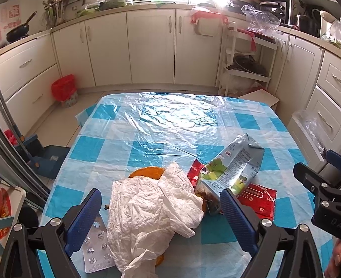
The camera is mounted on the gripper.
the orange peel seen at [147, 171] camera depth: 7.4 inches.
closer to camera (the carton seen at [232, 171] vs the crumpled tissue seen at [153, 210]): The crumpled tissue.
depth at the blister pack seen at [96, 247]: 5.3 inches.
